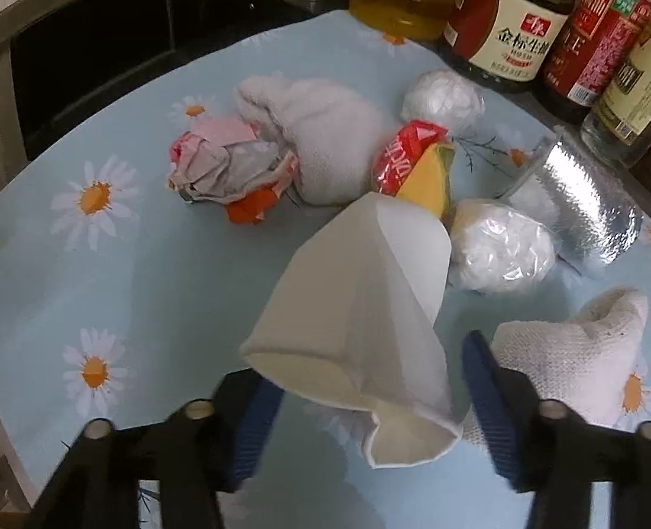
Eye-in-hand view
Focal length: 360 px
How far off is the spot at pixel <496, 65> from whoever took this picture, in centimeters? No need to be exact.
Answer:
25 centimeters
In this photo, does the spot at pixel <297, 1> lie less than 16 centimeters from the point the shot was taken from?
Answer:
no
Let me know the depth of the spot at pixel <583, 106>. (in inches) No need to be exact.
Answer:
9 inches
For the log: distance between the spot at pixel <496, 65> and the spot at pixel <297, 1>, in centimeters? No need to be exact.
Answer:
23 centimeters
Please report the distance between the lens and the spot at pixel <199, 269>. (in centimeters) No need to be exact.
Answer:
17 centimeters
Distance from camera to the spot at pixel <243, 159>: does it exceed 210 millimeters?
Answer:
no
